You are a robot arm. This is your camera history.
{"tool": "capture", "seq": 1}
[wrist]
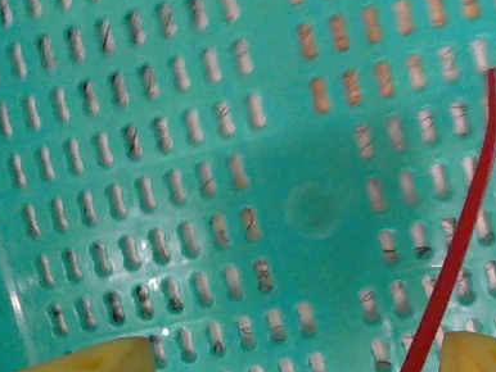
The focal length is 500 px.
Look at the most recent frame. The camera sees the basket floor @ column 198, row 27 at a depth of 14 cm.
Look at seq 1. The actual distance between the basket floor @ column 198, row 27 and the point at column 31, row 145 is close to 6 cm.
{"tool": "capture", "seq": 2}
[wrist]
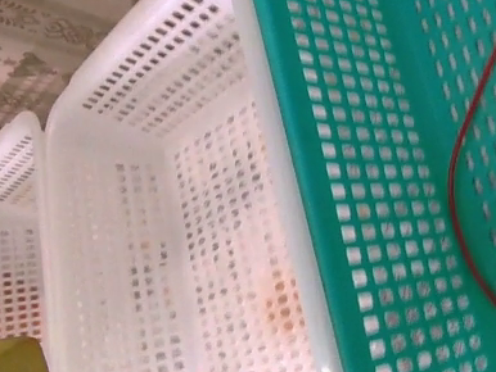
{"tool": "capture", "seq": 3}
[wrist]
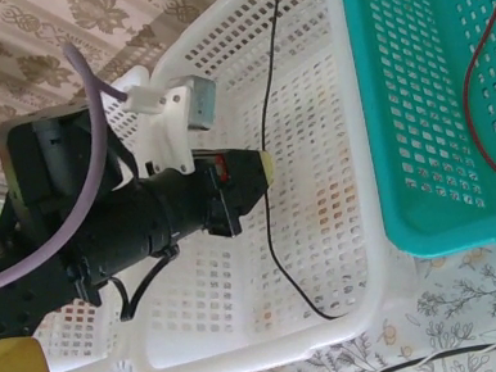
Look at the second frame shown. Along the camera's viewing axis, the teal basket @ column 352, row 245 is 23 cm out.
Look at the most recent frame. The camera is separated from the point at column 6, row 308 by 31 cm.
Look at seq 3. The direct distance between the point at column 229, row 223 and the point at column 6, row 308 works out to 16 cm.
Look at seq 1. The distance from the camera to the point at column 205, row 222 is 14 cm.
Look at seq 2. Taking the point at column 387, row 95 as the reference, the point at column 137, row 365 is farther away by 14 cm.
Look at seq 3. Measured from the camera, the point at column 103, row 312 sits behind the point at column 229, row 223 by 29 cm.
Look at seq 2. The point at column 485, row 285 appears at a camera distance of 26 cm.
